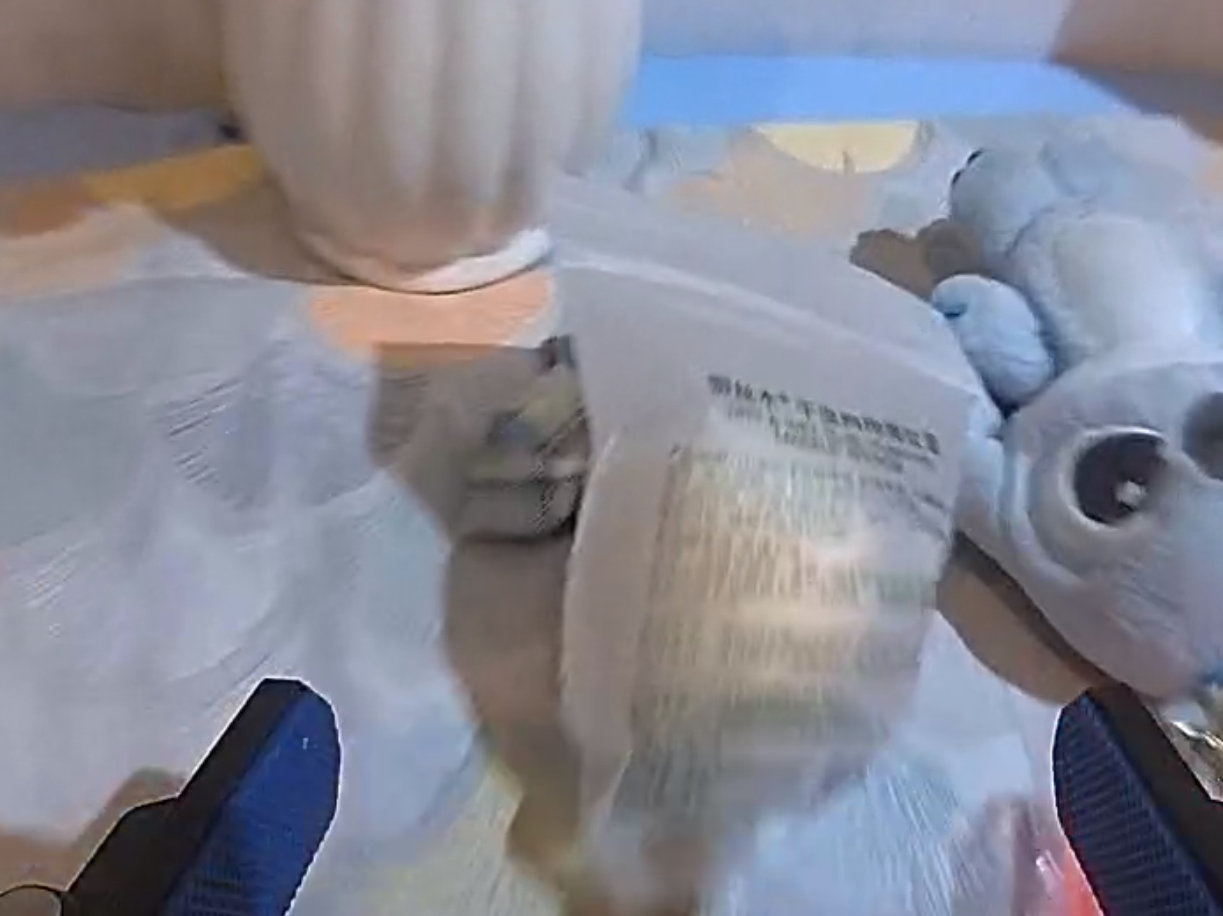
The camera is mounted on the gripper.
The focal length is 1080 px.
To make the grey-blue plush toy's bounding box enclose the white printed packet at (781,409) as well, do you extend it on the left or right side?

left

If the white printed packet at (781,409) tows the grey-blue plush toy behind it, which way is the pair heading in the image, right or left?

left

